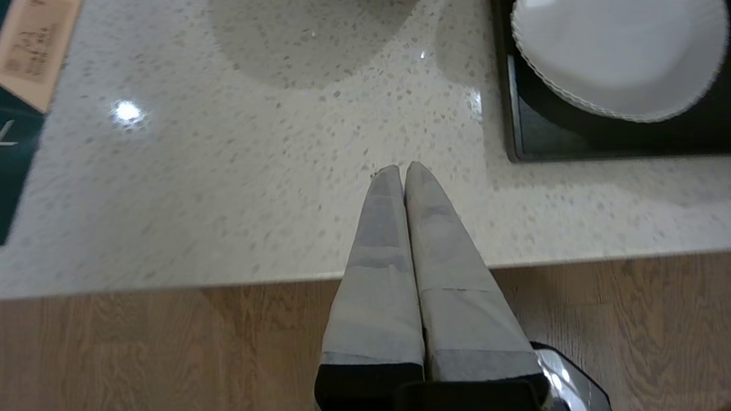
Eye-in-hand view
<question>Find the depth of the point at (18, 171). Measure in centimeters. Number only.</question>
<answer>21.3</answer>
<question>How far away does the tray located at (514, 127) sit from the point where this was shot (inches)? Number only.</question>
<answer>8.6</answer>
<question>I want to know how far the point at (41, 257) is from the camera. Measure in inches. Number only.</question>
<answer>8.1</answer>
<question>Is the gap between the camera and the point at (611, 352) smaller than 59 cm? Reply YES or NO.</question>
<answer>NO.</answer>
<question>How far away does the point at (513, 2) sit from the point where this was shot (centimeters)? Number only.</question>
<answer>22.9</answer>
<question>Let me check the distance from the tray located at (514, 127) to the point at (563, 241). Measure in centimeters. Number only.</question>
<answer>6.5</answer>
